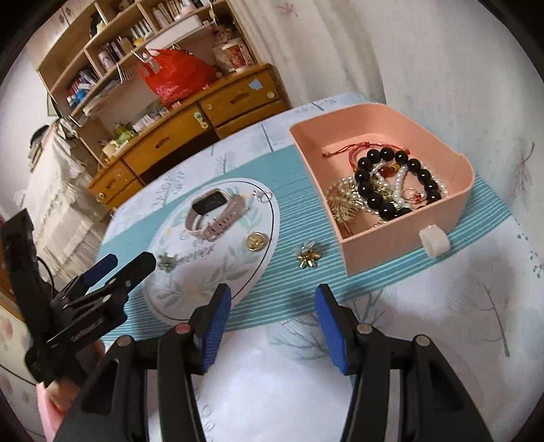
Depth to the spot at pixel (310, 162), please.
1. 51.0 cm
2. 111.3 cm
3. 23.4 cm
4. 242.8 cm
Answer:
3
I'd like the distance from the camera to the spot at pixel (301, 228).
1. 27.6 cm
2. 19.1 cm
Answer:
2
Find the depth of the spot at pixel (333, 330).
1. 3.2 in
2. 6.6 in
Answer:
1
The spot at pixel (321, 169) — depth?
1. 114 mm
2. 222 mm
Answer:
2
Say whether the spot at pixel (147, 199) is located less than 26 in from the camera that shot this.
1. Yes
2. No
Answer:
1
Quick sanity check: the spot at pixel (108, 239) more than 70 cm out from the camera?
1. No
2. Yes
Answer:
1
